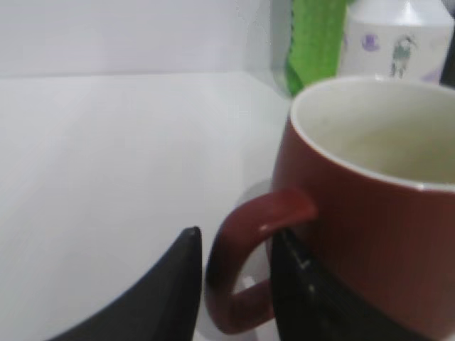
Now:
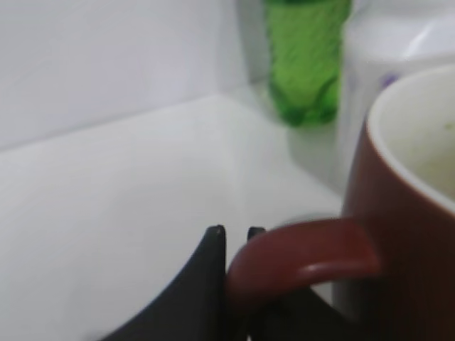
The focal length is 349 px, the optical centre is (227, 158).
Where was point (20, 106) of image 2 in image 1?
[79, 39]
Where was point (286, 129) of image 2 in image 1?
hidden
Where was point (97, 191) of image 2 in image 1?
[123, 113]
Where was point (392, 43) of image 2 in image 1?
[378, 13]
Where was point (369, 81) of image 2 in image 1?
[356, 41]
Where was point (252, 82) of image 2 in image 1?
[273, 68]
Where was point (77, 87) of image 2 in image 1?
[128, 35]
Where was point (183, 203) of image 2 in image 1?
[191, 133]
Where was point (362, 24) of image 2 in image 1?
[361, 0]
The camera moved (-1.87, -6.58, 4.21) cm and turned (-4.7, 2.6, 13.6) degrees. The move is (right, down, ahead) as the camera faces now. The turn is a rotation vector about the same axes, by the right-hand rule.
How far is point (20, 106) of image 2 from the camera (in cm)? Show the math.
Match in image 1: (79, 39)
Lens distortion: small
With the camera's turn undone = (79, 39) rotated by (4.7, -2.6, -13.6) degrees = (27, 46)
Shift in y = 46 − 106 = -60 px
Pixels from centre = 46 − 158 = -112 px
Depth = (focal length × move down − pixels from centre × move ahead) / shift = (349 × (-6.58) − (-112) × 4.21) / (-60) = (-2296.42 − (-471.52)) / (-60) = -1824.9 / (-60) = 30.4 cm
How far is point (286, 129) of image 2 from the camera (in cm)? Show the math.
Match in image 1: hidden, so can't triangulate
Depth ≈ 28.2 cm
